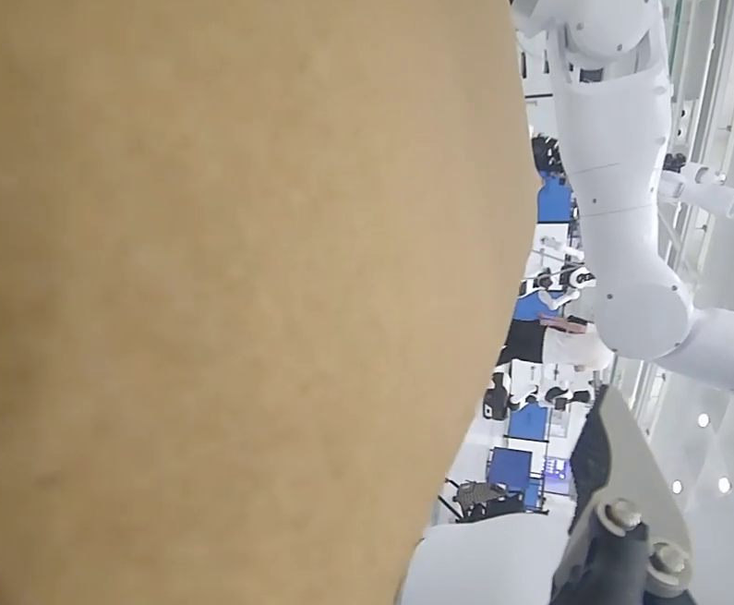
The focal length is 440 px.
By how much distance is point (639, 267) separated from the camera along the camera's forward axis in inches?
19.12

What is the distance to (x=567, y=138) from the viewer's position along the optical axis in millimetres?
497

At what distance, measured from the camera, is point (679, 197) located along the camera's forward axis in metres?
1.827

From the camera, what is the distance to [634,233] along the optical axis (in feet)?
1.590

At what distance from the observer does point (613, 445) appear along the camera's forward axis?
93 mm

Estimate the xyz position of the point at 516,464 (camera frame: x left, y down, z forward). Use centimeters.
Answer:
(-208.6, 223.3, 581.8)

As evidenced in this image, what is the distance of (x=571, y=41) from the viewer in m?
0.465

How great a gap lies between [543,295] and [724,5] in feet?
12.826

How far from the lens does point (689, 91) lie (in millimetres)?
5678

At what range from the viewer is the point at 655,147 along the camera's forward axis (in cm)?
45.5

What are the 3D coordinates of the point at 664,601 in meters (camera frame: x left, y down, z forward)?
(-0.053, 0.053, 0.068)

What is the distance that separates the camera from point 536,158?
7.011ft

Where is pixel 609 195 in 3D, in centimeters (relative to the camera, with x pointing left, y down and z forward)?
(-26.1, -11.5, 48.1)

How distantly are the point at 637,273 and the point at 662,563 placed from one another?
49.1 cm
